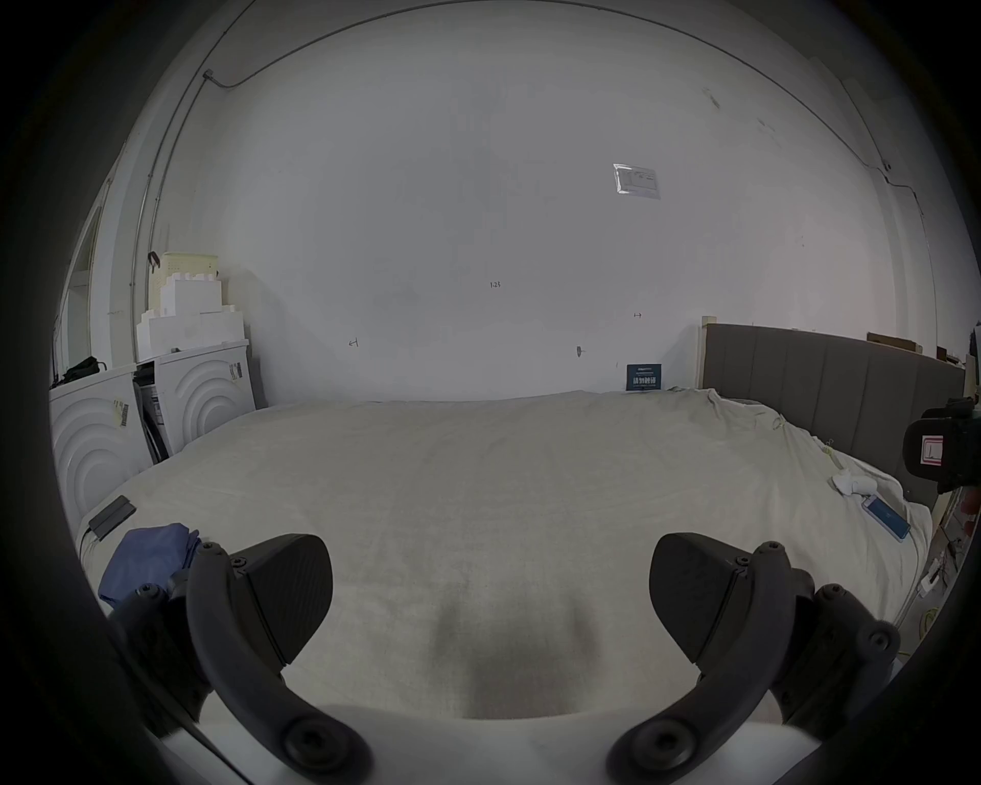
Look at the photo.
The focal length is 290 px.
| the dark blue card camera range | 116 centimeters |
